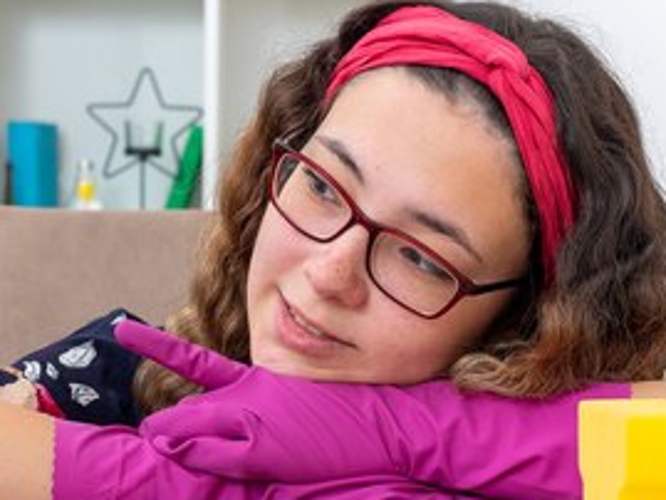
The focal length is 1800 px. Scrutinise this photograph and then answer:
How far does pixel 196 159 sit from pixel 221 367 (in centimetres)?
249

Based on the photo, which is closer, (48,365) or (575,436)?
(575,436)

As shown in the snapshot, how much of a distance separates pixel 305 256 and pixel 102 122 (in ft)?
8.50

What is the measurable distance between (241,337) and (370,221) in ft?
0.87

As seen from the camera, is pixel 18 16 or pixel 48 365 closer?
pixel 48 365

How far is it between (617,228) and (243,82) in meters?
2.49

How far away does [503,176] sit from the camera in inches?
50.2

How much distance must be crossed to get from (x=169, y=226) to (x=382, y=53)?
30.8 inches

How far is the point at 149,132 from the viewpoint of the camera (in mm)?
3773

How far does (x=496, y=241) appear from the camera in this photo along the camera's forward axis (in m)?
1.27

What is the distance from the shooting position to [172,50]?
380 centimetres

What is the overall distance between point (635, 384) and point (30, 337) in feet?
3.17

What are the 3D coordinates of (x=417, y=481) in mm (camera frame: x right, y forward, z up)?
(54, 1144, -148)

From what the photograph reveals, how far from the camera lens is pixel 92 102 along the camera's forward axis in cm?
380

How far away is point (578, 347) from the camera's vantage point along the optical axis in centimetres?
126

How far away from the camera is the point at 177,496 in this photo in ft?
3.52

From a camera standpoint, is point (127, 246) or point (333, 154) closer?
point (333, 154)

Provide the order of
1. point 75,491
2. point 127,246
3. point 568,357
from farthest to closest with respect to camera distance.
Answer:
point 127,246
point 568,357
point 75,491

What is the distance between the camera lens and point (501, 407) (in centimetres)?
119

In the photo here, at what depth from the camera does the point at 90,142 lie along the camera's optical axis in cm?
381

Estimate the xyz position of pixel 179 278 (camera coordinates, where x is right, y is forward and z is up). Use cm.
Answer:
(-18, 209, -3)

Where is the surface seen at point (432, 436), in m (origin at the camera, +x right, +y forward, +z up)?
(0.06, 1.15, -0.12)

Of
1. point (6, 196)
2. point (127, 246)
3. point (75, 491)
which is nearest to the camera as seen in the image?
point (75, 491)
